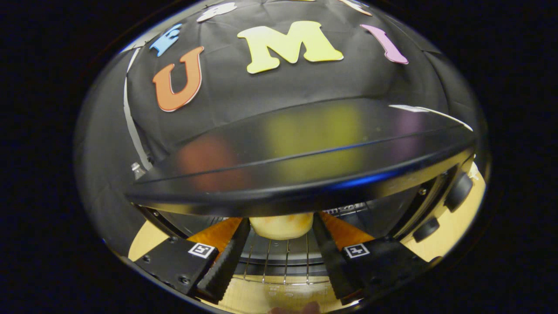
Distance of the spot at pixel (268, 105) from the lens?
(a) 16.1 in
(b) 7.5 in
a
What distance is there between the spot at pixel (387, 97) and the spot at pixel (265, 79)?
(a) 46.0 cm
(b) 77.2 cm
a
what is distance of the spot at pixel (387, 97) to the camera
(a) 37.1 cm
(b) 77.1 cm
a
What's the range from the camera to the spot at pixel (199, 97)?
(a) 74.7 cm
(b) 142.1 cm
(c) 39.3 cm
c
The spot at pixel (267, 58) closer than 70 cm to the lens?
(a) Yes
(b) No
a
